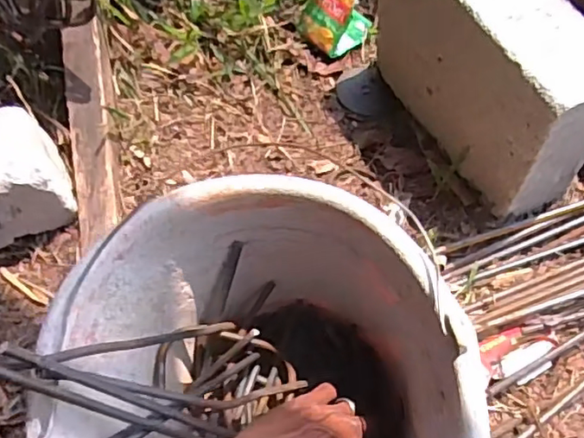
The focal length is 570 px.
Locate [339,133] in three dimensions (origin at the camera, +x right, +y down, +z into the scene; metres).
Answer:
(0.062, -0.103, 0.707)

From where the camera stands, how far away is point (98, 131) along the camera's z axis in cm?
65.1

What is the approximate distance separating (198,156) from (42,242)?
187mm

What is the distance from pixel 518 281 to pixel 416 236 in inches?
4.71

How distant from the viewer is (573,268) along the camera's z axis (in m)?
0.566

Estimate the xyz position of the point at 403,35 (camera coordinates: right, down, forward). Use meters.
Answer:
(0.130, -0.209, 0.661)

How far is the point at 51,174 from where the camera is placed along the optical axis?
603 millimetres

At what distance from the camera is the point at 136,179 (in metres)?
0.672

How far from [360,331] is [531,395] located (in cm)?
17.6

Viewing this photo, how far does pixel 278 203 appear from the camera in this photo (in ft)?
1.309

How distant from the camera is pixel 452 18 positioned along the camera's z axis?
559 millimetres

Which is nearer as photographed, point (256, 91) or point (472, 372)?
point (472, 372)

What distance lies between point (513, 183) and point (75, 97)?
18.72 inches

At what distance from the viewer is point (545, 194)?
0.601 meters

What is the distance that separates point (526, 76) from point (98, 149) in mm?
441

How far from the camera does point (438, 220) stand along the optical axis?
62.2 cm

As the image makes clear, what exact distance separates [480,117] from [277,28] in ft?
1.096

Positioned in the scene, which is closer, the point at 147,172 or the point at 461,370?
the point at 461,370

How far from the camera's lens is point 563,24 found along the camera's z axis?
0.504 m

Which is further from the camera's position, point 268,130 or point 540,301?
point 268,130

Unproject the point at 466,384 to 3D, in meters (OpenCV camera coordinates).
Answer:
(0.103, 0.097, 0.314)

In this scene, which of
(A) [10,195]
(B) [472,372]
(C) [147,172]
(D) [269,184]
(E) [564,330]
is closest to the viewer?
(B) [472,372]

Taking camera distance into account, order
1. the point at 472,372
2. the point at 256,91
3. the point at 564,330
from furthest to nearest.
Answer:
the point at 256,91
the point at 564,330
the point at 472,372
